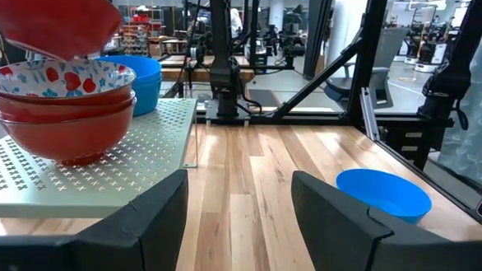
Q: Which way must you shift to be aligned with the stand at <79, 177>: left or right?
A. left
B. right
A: A
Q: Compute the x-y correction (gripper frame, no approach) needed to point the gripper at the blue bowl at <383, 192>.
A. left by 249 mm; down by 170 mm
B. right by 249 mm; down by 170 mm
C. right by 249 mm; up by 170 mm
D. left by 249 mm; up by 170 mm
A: B
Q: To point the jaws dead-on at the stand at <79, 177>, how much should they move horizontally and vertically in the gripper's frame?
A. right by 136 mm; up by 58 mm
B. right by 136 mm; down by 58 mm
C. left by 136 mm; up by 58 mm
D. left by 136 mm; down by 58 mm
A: D
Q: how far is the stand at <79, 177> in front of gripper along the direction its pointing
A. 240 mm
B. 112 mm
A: B
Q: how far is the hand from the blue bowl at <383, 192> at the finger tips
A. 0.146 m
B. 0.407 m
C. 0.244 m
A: B
